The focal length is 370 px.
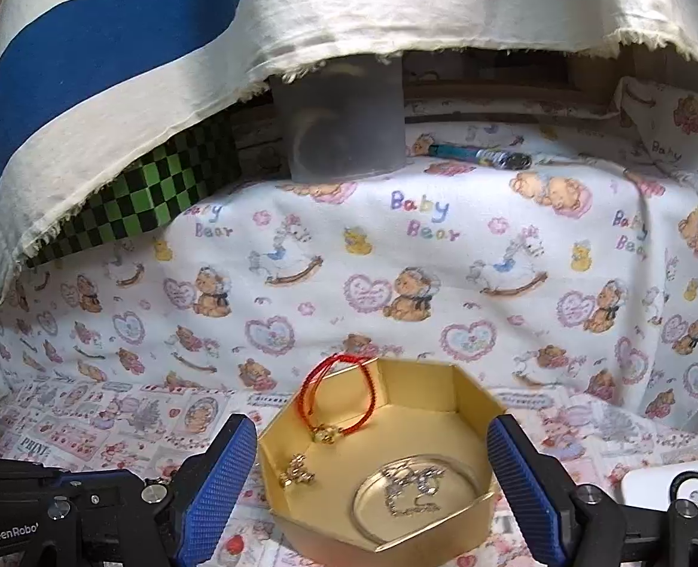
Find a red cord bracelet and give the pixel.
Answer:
(340, 390)

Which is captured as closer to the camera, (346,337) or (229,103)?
(229,103)

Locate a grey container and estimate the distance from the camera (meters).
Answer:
(343,127), 0.198 meters

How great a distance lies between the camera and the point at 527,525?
0.066m

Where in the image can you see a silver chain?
(415,489)

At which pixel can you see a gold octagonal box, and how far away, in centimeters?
(325,534), 11.5 centimeters

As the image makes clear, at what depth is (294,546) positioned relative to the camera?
0.138m

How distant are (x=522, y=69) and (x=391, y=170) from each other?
25.3cm

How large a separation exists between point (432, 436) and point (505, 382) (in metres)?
0.073

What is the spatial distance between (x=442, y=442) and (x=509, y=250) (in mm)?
115

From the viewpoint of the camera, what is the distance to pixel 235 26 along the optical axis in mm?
137

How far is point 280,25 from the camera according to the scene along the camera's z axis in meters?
0.114

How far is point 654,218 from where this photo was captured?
155 millimetres

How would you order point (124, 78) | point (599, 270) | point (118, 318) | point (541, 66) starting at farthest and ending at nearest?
point (541, 66), point (118, 318), point (599, 270), point (124, 78)

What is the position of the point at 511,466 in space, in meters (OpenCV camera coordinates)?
(0.044, 0.049, 0.083)

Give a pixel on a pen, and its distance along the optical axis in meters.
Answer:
[475,154], 0.207 meters

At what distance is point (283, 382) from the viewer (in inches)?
10.30

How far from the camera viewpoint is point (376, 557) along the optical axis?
10.6cm

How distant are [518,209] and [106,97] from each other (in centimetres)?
22.5

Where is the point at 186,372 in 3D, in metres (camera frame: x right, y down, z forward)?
(-0.137, 0.071, 0.280)

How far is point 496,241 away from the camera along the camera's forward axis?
18.4cm

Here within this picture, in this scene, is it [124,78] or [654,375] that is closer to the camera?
[124,78]
